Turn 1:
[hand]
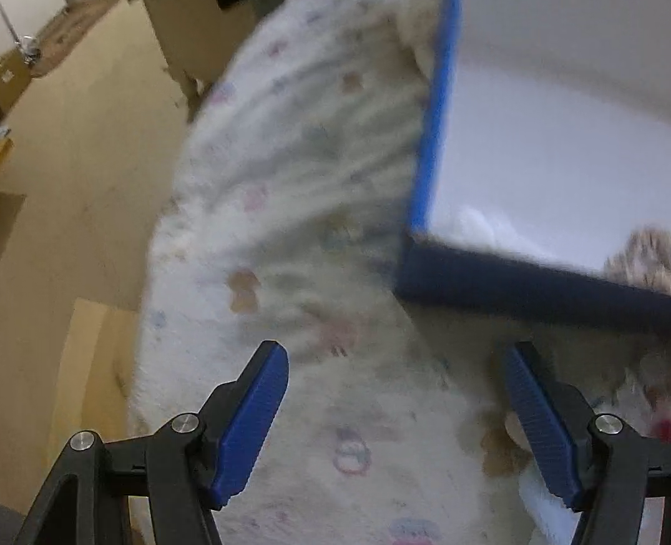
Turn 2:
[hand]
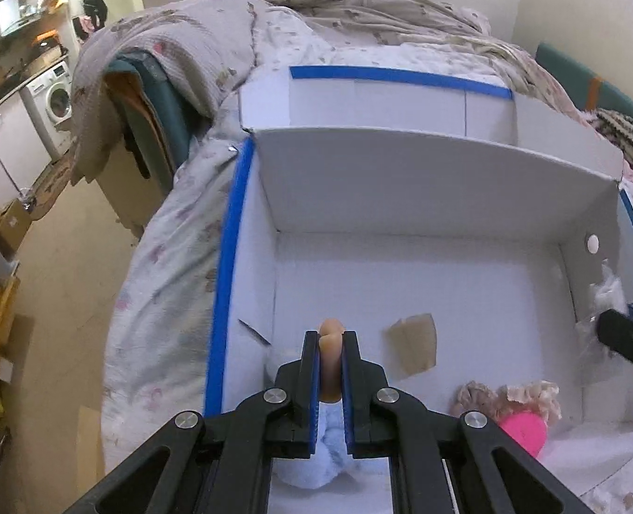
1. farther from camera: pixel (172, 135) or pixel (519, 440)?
Pixel (172, 135)
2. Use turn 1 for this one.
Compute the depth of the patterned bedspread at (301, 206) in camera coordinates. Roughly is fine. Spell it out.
Twenty-five centimetres
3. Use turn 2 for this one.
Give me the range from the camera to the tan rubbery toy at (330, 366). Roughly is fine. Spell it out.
Ten centimetres
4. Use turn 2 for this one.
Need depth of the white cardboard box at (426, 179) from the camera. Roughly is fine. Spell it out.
Nineteen centimetres
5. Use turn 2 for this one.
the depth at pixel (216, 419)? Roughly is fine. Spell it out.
Seven centimetres
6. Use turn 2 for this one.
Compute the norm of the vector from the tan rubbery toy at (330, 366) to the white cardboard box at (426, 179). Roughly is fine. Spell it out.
Fifteen centimetres
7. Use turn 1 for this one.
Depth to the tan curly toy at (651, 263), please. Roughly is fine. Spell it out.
Twenty centimetres
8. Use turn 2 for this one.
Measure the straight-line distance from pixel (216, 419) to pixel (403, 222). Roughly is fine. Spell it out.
Twenty-two centimetres
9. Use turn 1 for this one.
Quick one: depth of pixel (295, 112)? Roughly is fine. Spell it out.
Twenty-eight centimetres
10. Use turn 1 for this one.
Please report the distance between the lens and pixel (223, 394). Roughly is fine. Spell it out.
Nine centimetres
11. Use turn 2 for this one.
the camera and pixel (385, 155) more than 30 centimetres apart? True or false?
False
